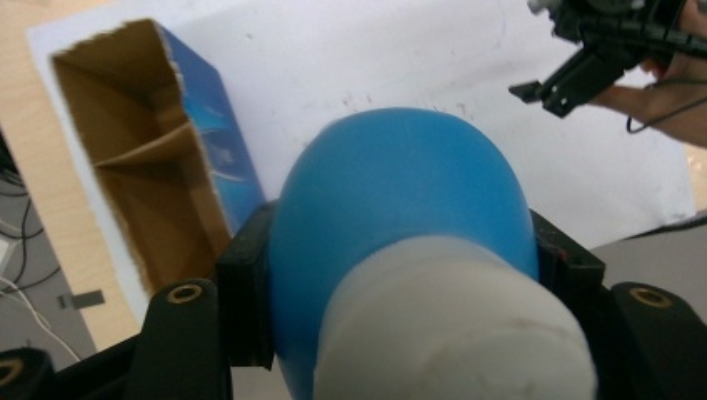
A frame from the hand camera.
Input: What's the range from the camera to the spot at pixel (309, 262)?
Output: about 2.8 inches
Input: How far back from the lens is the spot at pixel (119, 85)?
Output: about 15.7 inches
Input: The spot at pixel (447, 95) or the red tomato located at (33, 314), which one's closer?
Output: red tomato not visible
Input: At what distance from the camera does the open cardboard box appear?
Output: about 16.0 inches
